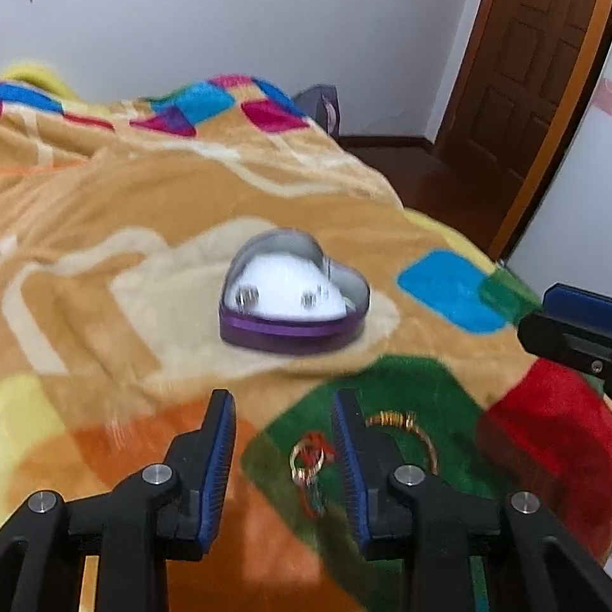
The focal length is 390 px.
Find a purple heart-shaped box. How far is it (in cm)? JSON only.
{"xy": [289, 337], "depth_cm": 24.2}
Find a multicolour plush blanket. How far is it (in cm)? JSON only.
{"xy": [64, 239], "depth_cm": 28.4}
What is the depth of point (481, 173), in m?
1.817
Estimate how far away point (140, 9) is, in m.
0.985
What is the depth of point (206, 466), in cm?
8.2
